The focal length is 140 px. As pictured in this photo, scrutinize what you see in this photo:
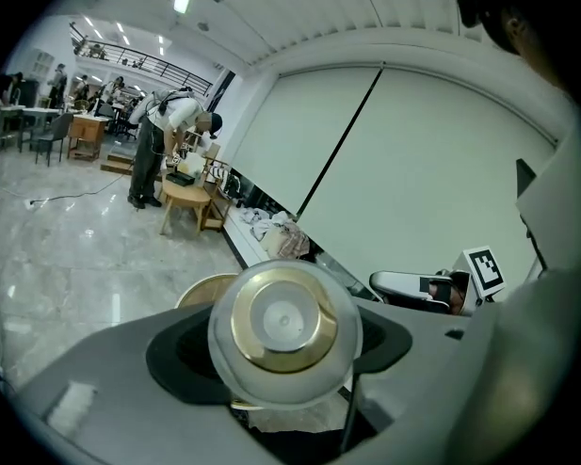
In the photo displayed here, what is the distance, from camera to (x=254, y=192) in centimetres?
182.7

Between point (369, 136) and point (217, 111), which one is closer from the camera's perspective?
point (369, 136)

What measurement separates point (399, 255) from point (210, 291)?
3.762 ft

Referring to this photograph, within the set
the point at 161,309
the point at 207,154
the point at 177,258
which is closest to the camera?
the point at 161,309

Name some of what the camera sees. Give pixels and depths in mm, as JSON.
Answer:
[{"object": "container", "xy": [283, 331], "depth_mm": 68}]

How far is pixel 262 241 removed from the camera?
1265mm

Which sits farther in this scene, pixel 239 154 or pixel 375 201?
pixel 239 154

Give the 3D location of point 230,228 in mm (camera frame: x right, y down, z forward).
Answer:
(-747, -52, 1681)

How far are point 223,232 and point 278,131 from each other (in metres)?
1.489

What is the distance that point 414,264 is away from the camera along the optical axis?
74.3 centimetres

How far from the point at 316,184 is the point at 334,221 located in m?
0.379

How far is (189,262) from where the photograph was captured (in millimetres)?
1133

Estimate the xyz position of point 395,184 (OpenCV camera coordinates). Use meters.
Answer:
(0.732, -0.332, 0.835)

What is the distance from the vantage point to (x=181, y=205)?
1.154 m

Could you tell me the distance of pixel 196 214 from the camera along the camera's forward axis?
1836 mm

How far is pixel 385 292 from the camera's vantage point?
16.7 centimetres

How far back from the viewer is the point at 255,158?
178.8cm

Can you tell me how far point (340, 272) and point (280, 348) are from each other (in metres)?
1.355
